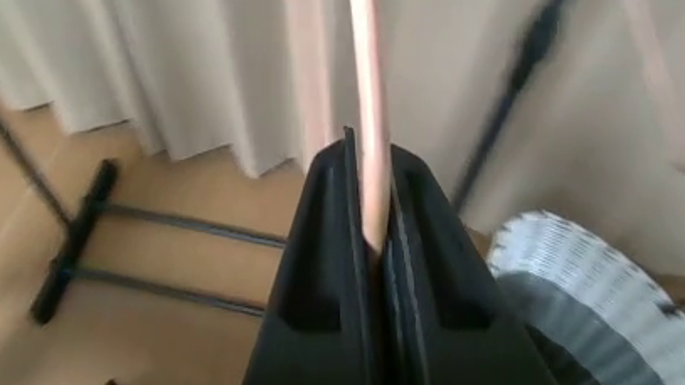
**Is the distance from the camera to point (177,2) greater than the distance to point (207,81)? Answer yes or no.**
No.

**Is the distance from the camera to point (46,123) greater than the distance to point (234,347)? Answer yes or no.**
Yes.

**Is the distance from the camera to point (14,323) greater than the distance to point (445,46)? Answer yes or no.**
Yes.

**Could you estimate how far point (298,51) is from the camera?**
39 inches.

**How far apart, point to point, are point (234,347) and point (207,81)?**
21 inches.

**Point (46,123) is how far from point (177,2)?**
22 inches.

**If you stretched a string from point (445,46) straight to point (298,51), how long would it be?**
10 inches.

